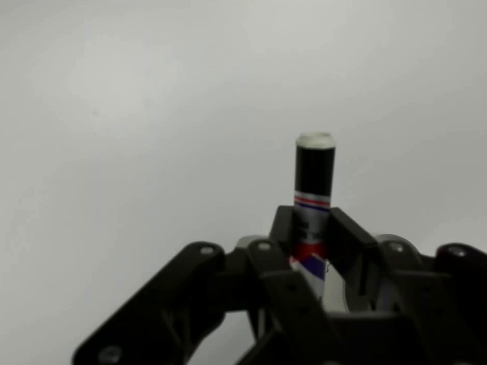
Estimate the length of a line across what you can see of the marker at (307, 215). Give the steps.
Actual size ≈ 1.4 cm
Edges: (294, 215), (328, 217)
Apparent size = √((328 − 294)² + (217 − 215)²) = 34 px
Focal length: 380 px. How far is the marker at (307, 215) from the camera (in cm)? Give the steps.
Distance from the camera = focal length × actual size / apparent size = 380 × 1.4 / 34 = 15.6 cm
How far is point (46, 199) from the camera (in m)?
0.35
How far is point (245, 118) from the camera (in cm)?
41.3
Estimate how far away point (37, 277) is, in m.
0.35
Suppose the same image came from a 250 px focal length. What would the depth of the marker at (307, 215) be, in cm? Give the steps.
Distance from the camera = focal length × actual size / apparent size = 250 × 1.4 / 34 = 10.3 cm
